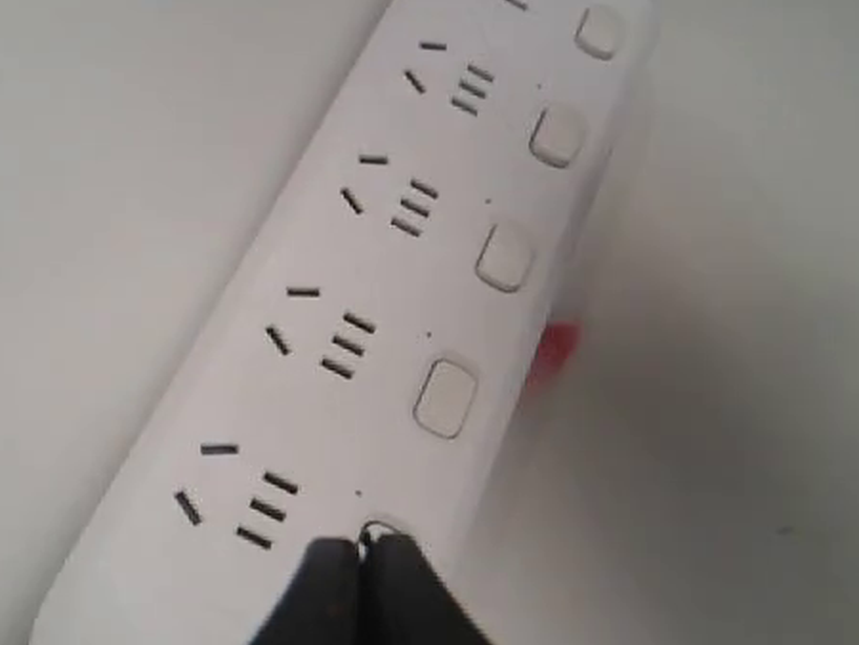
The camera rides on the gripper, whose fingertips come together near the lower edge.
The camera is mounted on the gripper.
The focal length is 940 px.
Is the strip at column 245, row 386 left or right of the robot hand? Hmm, left.
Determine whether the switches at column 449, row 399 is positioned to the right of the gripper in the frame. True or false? true
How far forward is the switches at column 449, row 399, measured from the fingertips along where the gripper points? 11.2 centimeters forward.
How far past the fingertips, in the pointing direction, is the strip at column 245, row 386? Approximately 10.1 centimeters.
